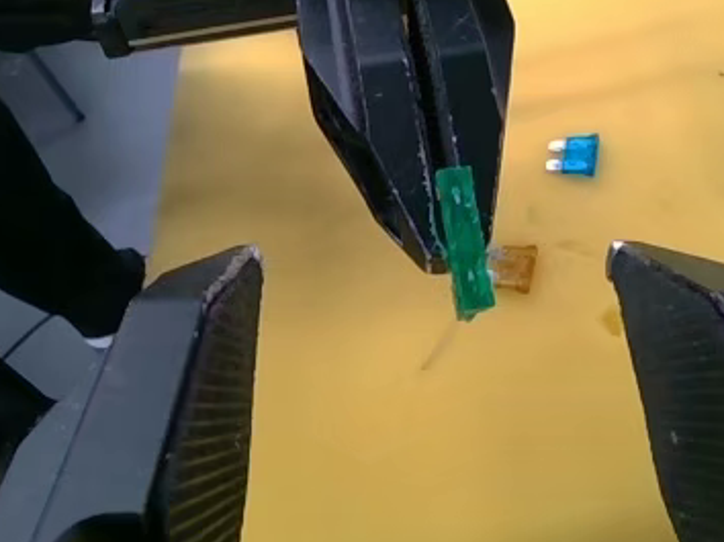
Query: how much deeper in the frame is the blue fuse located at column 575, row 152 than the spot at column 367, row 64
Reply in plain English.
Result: Something like 0.184 m.
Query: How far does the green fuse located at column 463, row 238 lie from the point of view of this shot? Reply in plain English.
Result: 0.102 m.
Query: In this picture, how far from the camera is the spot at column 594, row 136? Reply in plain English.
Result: 0.303 m from the camera.
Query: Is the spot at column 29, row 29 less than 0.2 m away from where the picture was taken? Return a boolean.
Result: False
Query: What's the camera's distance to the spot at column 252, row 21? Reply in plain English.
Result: About 0.162 m.
